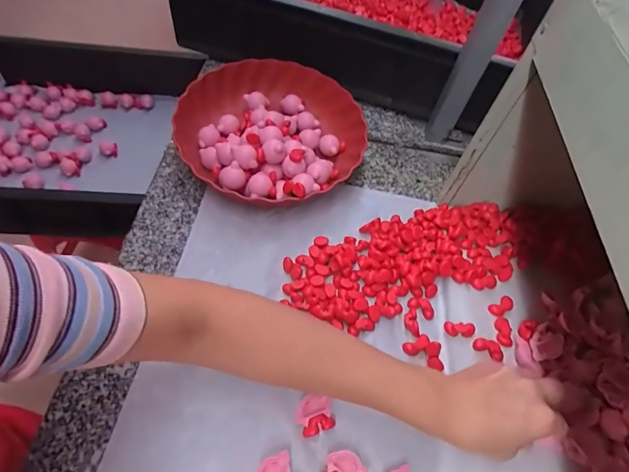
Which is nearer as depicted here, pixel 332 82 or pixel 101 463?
pixel 101 463

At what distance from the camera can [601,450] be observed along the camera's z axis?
1.146 ft

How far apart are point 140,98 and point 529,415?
931 millimetres

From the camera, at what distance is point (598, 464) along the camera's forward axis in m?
0.346

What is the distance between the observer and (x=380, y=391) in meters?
0.304

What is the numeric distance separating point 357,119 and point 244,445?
0.423m

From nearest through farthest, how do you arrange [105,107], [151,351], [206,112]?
[151,351]
[206,112]
[105,107]

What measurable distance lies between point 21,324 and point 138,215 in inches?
10.91

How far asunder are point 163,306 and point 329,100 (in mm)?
423

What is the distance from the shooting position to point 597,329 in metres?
0.400

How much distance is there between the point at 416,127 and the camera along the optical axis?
60.4 cm

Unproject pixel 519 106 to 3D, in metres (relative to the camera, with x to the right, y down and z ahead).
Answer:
(0.202, -0.127, 0.380)

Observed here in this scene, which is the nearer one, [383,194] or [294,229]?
[294,229]

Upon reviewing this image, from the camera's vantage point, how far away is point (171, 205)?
0.478 metres

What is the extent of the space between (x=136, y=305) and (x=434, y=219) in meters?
0.358

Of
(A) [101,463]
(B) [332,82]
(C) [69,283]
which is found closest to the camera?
(C) [69,283]

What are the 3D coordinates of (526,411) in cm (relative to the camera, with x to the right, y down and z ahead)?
(16.4, 13.5, 29.8)

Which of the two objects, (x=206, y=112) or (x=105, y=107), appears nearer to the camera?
(x=206, y=112)

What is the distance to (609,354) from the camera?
39.5cm

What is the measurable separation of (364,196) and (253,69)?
23.4 centimetres

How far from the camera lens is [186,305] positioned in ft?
0.930

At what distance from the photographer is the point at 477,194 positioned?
49.3cm

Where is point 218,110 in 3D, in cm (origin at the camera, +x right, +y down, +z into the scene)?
(-13.3, -17.4, 53.6)
